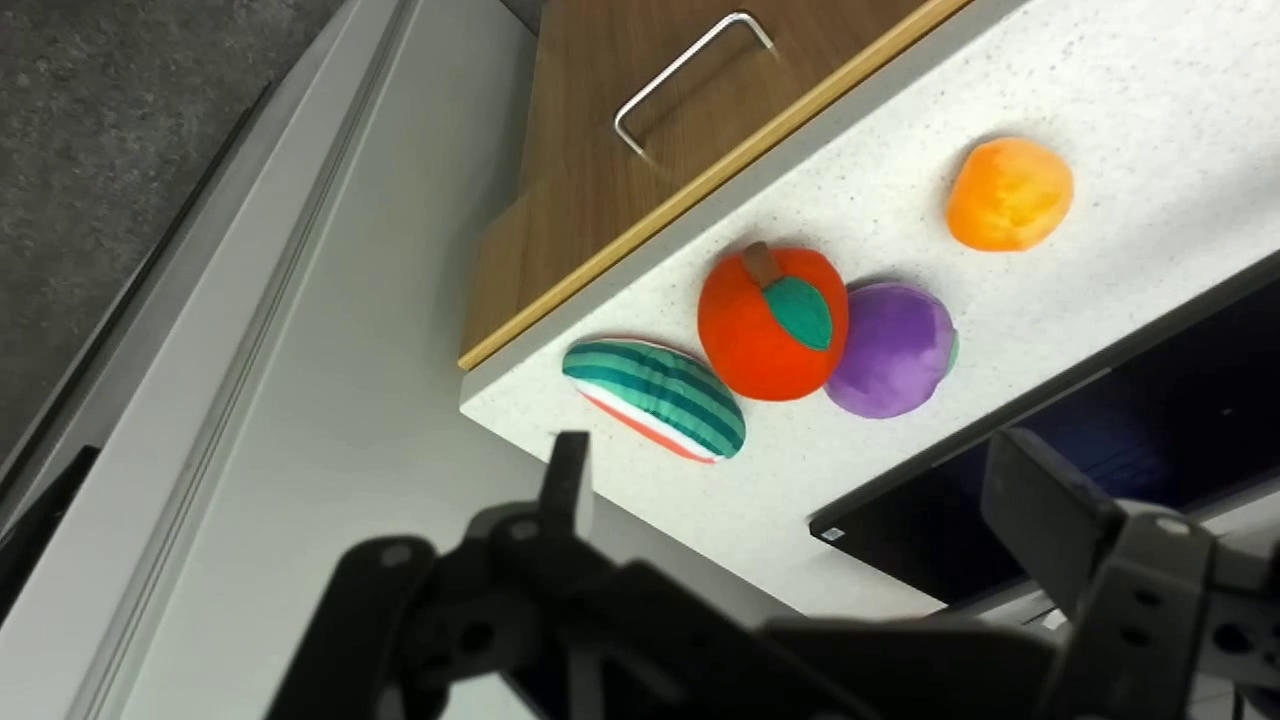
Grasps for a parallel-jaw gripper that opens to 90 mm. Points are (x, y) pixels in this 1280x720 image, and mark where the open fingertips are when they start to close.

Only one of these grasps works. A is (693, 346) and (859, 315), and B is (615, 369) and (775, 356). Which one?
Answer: A

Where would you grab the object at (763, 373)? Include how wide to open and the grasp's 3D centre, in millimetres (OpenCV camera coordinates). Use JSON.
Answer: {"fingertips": [[687, 340], [862, 306]], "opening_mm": 90, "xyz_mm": [67, -19, 377]}

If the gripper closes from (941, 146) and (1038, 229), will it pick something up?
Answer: Yes

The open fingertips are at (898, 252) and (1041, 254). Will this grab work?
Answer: No

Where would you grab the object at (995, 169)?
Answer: [[925, 234], [1082, 140]]

